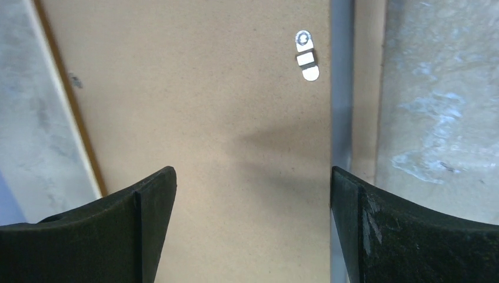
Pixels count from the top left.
<question>How far forward until the jaws are level with the small metal clip near (x=305, y=57)? No need to be exact.</question>
<answer>5 centimeters from the fingertips.</answer>
<question>For this frame, decide whether the end effector is aligned with the small metal clip near (x=305, y=57) to within 2 centimeters. True or false?</question>
<answer>false</answer>
